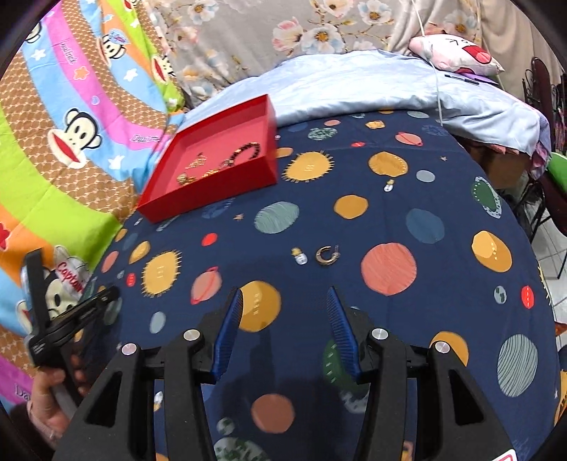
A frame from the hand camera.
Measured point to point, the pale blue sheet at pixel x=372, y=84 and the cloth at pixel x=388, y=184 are 40 centimetres apart.
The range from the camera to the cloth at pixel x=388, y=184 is 22 centimetres.
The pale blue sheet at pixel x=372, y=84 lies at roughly 43 centimetres from the camera.
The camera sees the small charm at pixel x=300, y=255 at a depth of 20 centimetres.
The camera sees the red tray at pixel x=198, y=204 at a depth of 30 centimetres.
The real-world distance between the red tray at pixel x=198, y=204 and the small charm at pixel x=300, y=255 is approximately 19 centimetres.
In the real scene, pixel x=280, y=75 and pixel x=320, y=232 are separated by 100 centimetres, point to point.
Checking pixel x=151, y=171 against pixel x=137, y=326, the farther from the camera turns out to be pixel x=151, y=171.
